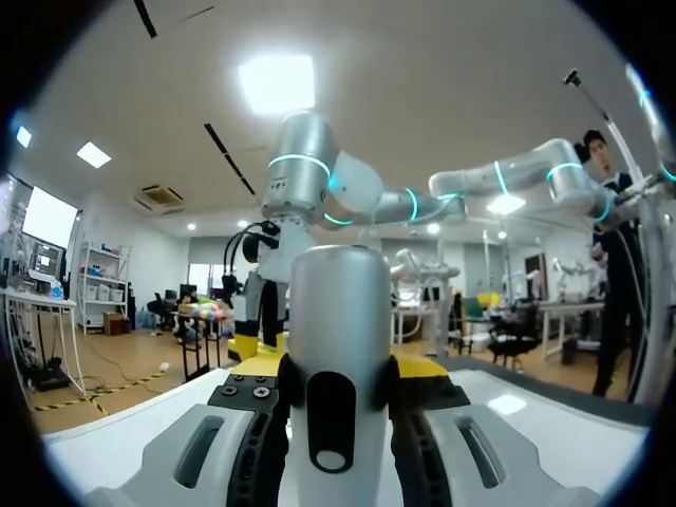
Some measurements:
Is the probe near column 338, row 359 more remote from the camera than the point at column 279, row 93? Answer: No.
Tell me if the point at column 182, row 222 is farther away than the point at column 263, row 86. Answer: Yes.
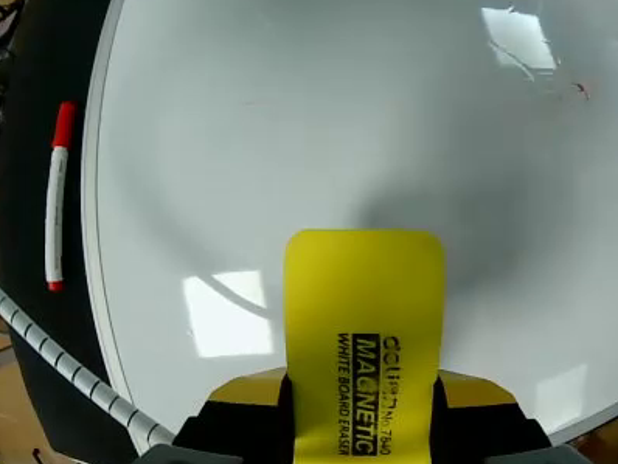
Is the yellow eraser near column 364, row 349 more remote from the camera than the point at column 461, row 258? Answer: No.
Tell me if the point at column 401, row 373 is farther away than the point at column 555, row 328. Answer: No.
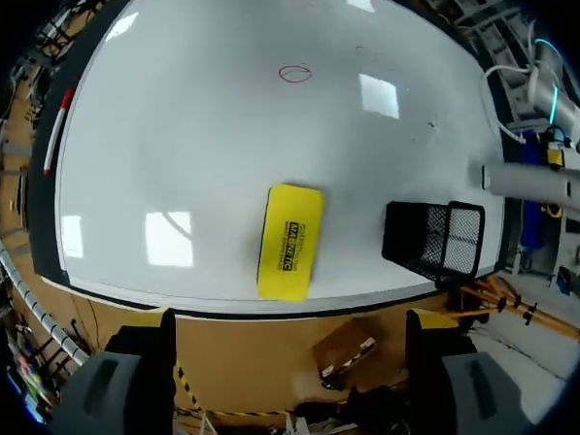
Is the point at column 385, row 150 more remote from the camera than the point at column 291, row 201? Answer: Yes.
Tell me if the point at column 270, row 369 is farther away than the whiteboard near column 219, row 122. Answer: Yes.
